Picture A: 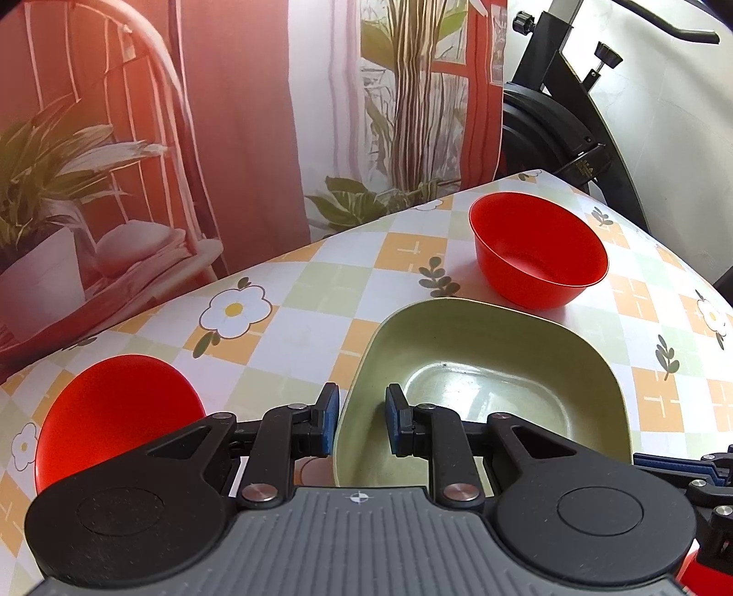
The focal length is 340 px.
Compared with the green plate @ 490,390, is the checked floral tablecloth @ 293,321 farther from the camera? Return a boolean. true
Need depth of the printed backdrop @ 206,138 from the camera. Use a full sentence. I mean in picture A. The z-distance from the camera to the printed backdrop @ 206,138 is 28.2 cm.
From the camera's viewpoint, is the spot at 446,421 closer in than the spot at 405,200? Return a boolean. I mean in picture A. true
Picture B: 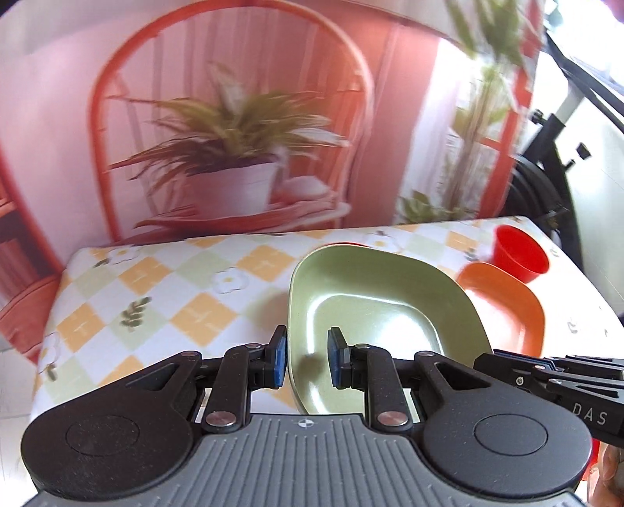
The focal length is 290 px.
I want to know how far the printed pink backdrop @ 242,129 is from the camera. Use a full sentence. The scene depth at the printed pink backdrop @ 242,129 is 36.6 cm.
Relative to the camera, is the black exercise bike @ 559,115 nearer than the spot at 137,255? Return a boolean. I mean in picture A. false
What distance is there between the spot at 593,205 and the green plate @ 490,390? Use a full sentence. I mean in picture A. distance from the spot at 593,205 to the green plate @ 490,390 is roughly 34.9 cm
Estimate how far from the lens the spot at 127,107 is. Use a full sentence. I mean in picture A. The scene depth at the spot at 127,107 is 20.4 cm.
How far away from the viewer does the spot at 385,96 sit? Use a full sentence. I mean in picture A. The photo places the spot at 385,96 at a depth of 37.0 cm.
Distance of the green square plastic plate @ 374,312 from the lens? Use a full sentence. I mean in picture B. From the lens, the green square plastic plate @ 374,312 is about 19.2 cm away.
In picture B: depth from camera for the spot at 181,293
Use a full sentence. The spot at 181,293 appears at a camera distance of 32.2 cm.
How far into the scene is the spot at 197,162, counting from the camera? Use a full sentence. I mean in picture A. Relative to the camera, the spot at 197,162 sits at a depth of 29.5 cm.
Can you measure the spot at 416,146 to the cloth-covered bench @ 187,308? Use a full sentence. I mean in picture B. The Euclidean distance from the spot at 416,146 to the cloth-covered bench @ 187,308 measures 48.4 cm.
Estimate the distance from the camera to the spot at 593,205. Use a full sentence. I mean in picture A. The photo places the spot at 593,205 at a depth of 35.8 cm.
